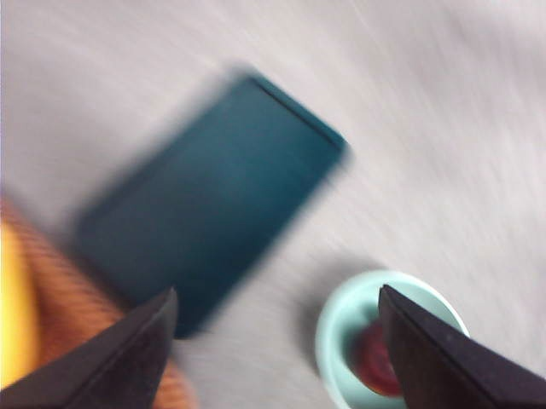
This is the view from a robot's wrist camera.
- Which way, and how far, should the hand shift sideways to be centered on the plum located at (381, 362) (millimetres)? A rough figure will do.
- right: 76 mm
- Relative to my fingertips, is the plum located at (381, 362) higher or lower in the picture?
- lower
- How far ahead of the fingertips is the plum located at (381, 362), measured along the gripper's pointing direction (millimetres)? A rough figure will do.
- 127 mm
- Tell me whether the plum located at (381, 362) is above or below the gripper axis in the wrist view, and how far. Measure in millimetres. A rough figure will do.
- down: 142 mm
